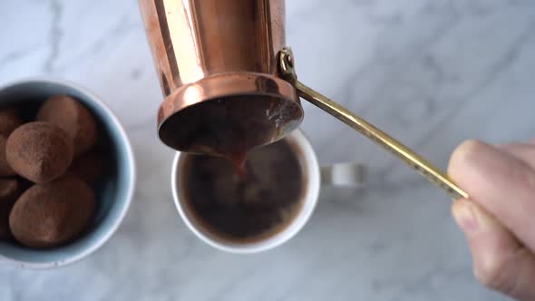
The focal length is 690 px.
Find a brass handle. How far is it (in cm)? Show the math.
Position in the image: (368, 130)
Edges: (279, 66), (468, 197)
Span in the image = √((468 − 279)² + (197 − 66)²) = 230 px
Real span ≈ 8.7 cm
Distance = focal length × real span ÷ span in the image = 690 × 8.7 ÷ 230 = 26.1 cm
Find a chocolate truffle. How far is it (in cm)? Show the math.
Position in the image: (53, 212)
Edges: (12, 232), (92, 193)
Span in the image = √((92 − 12)² + (232 − 193)²) = 89 px
Real span ≈ 3.7 cm
Distance = focal length × real span ÷ span in the image = 690 × 3.7 ÷ 89 = 28.7 cm
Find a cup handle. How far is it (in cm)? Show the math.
Position in the image: (344, 175)
Edges: (321, 175), (365, 174)
Span in the image = √((365 − 321)² + (175 − 174)²) = 44 px
Real span ≈ 2.0 cm
Distance = focal length × real span ÷ span in the image = 690 × 2.0 ÷ 44 = 31.4 cm
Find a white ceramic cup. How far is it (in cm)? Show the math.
Position in the image: (298, 218)
Edges: (188, 226), (364, 169)
Span in the image = √((364 − 188)² + (226 − 169)²) = 185 px
Real span ≈ 8.4 cm
Distance = focal length × real span ÷ span in the image = 690 × 8.4 ÷ 185 = 31.3 cm
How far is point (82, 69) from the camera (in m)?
0.34
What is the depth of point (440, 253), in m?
0.34
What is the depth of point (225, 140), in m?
0.30
